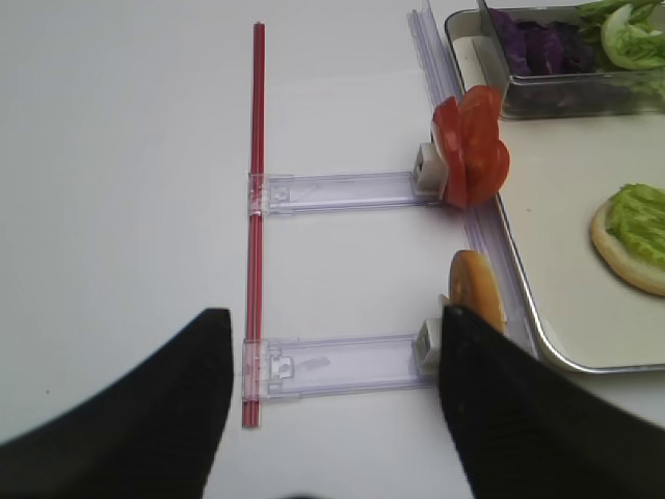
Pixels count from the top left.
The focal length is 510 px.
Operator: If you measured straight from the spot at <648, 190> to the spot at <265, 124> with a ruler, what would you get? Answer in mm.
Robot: 306
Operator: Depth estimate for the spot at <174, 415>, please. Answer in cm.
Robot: 7.9
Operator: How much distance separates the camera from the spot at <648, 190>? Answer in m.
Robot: 0.368
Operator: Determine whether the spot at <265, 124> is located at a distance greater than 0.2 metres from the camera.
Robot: Yep.
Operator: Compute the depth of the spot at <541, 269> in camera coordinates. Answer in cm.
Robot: 37.2
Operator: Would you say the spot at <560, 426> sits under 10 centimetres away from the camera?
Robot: Yep.
